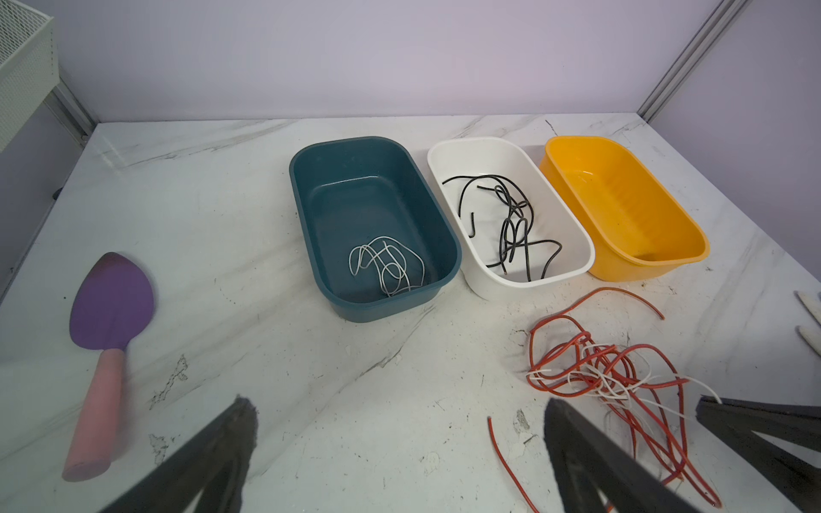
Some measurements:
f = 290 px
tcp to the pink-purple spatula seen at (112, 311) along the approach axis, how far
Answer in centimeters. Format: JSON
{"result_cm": 18.5}

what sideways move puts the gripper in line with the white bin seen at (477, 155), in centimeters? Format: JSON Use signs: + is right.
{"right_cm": 12.7}

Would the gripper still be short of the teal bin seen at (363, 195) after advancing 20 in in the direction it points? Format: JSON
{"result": false}

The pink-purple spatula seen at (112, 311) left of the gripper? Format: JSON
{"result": true}

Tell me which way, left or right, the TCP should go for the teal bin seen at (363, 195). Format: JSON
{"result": "left"}

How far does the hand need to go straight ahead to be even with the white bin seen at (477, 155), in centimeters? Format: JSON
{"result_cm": 42.4}

